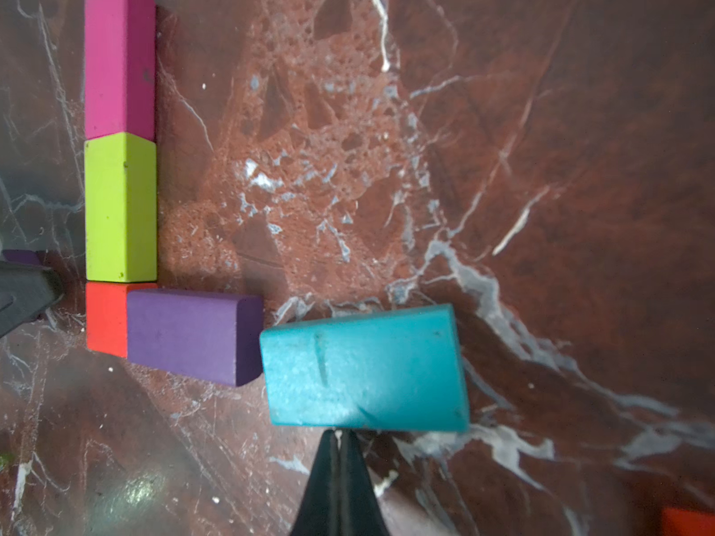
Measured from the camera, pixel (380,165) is 98 mm away.
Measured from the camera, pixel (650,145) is 76 mm away.
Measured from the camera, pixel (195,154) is 125 mm away.
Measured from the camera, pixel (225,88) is 119 mm away.
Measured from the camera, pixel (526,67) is 84 mm away.
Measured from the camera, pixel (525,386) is 85 mm away.
